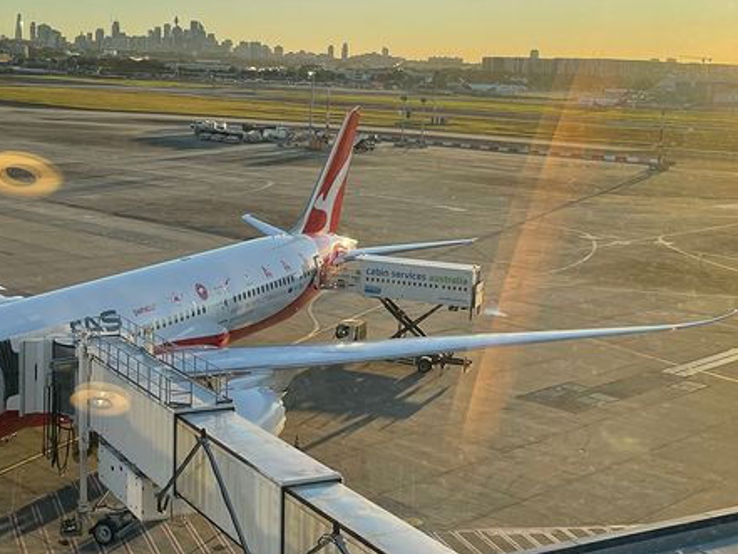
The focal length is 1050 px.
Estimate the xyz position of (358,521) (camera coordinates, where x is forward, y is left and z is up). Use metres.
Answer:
(14.35, 0.15, -3.32)

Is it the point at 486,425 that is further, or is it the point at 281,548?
the point at 486,425

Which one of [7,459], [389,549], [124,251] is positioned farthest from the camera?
[124,251]

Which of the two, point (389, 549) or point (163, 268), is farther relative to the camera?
point (163, 268)

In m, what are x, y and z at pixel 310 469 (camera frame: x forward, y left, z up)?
(16.46, 0.93, -3.01)

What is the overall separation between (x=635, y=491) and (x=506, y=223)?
5058 centimetres

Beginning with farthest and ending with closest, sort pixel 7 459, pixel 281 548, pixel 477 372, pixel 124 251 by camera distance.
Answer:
pixel 124 251 > pixel 477 372 > pixel 7 459 > pixel 281 548

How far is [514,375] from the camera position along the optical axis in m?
41.4

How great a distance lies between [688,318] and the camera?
169 feet

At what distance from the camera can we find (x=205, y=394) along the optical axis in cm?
2113

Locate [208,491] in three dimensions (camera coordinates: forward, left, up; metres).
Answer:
(18.57, 2.86, -3.80)

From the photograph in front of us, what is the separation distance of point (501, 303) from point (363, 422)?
19846 mm

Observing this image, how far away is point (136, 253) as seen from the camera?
60226mm

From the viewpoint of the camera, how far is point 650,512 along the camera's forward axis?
29.0m

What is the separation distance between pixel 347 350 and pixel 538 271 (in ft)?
105

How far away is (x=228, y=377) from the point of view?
29.9m

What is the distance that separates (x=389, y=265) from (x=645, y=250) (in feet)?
105

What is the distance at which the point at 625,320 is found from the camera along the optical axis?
50372 millimetres

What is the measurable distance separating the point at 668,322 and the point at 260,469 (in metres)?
37.4

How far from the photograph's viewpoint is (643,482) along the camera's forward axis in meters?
31.0

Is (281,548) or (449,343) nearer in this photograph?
(281,548)

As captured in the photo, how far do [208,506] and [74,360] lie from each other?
9.03 metres

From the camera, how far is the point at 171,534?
26.1 meters
